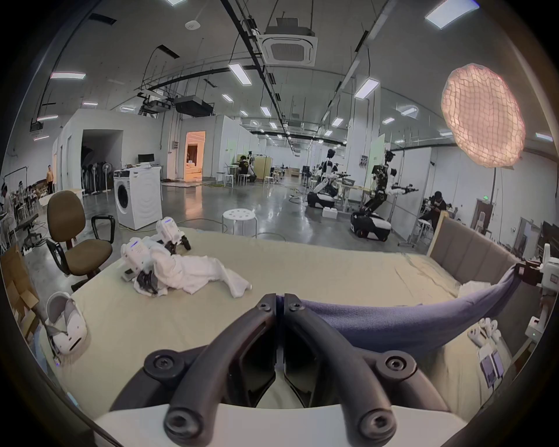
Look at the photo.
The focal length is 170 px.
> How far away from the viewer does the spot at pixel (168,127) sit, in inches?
202.6 in.
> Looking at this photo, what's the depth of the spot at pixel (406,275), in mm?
726 mm.
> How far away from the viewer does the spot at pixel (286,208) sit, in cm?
370.1 cm.
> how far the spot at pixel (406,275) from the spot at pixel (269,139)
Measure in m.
7.218 m.
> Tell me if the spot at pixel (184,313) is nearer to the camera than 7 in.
Nope.
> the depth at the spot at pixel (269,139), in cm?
661.7 cm.
